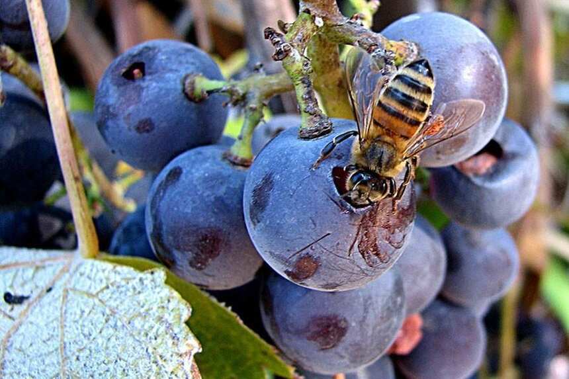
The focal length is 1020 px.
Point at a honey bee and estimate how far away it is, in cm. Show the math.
Pixel: (393, 126)
Edges: (347, 199), (430, 65)
Apparent size = √((430 − 347)² + (199 − 65)²) = 158 px
Actual size ≈ 1.5 cm
Distance = focal length × actual size ÷ apparent size = 1020 × 1.5 ÷ 158 = 9.7 cm
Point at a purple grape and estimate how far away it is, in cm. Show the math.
Pixel: (320, 215)
Edges: (254, 161), (385, 270)
Apparent size = √((385 − 254)² + (270 − 161)²) = 170 px
Actual size ≈ 1.6 cm
Distance = focal length × actual size ÷ apparent size = 1020 × 1.6 ÷ 170 = 9.6 cm
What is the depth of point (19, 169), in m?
0.13
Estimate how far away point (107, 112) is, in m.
0.12
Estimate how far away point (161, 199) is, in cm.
11.0
